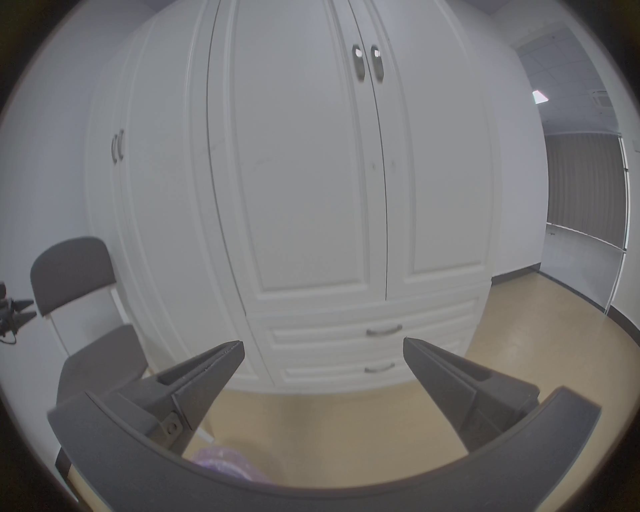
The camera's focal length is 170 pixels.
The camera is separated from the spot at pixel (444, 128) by 30.6 cm.
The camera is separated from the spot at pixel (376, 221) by 38.5 cm.
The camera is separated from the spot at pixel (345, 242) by 40.1 cm.
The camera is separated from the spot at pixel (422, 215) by 37.7 cm.
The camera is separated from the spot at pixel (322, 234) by 39.5 cm.
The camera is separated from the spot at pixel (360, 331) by 47.8 cm.
